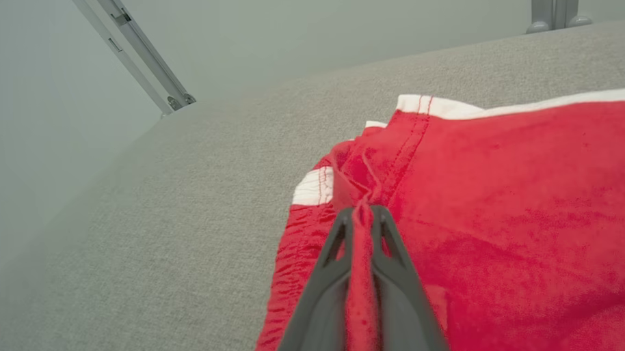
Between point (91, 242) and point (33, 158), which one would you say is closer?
point (91, 242)

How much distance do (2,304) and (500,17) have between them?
81.7cm

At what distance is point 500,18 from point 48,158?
3.217 feet

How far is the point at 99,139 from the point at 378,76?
31.46 inches

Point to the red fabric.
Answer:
[562, 253]

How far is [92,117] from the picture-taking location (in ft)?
2.895

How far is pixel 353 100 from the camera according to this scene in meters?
0.338

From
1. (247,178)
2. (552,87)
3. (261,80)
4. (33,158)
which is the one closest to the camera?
(552,87)

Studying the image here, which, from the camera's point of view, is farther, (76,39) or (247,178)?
(76,39)

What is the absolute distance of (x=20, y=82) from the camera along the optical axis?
29.87 inches

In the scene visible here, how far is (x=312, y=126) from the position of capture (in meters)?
0.325

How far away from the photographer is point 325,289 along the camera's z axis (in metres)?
0.072

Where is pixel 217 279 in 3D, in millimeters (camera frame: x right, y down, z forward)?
(-63, 70, 230)

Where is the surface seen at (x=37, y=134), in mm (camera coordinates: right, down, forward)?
(-589, -88, 779)

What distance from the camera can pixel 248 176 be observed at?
0.305m

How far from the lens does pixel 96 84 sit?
891mm

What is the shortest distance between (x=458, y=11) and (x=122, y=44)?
2.842ft

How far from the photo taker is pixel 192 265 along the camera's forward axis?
0.826 feet
